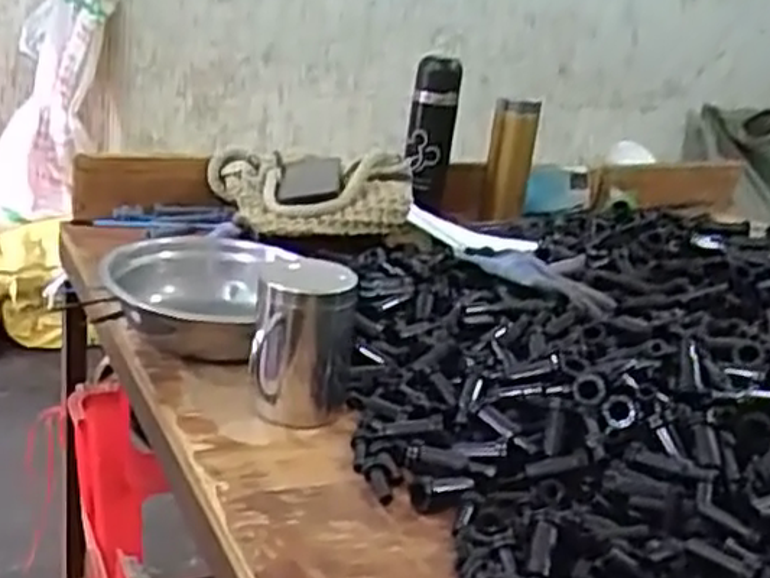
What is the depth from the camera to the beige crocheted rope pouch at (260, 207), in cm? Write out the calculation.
Edge pixels: (212, 190), (413, 196)
Real size across the view ≈ 26.0 cm
Size in the image = √((413 - 212)² + (196 - 190)²) = 201 px
Focal length ≈ 920 px
Depth = focal length · real size / size in the image = 920 · 26.0 / 201 = 119.0 cm
